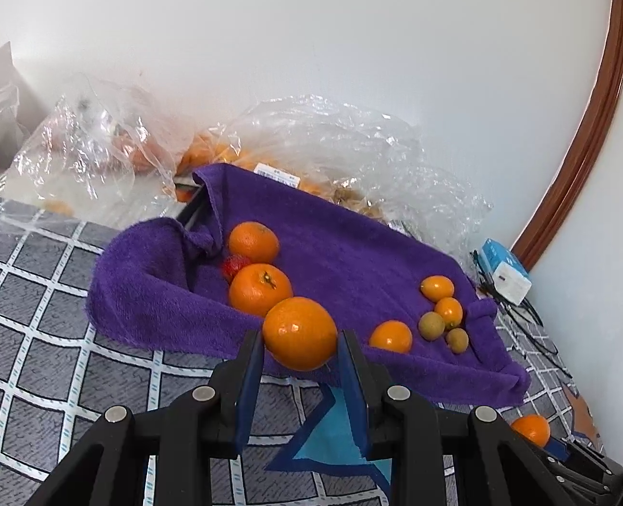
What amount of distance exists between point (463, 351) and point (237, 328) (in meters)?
0.223

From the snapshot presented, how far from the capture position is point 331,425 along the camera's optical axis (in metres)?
0.155

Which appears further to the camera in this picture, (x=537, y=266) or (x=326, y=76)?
(x=537, y=266)

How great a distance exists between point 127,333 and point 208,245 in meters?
0.084

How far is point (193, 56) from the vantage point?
0.330m

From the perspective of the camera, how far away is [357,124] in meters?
0.340

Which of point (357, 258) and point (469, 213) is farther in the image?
point (469, 213)

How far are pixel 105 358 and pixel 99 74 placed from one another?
43.6 cm

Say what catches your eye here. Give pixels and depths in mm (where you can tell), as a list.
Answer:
- stemmed orange [259, 289]: 173 mm
- red strawberry [235, 266]
- round orange [300, 333]: 113 mm
- purple towel [353, 265]: 308 mm
- smaller orange [390, 336]: 201 mm

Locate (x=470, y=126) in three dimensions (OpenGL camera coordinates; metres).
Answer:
(0.292, 0.234, -0.451)

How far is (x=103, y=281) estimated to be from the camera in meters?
0.131

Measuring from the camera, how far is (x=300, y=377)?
0.172 metres

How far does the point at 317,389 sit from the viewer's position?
17.3cm

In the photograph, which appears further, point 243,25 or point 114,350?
point 243,25

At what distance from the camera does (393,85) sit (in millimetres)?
400

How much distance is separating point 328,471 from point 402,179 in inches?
15.39

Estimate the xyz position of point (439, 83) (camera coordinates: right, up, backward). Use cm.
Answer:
(21.6, 28.5, -40.3)

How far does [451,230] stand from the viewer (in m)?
0.454
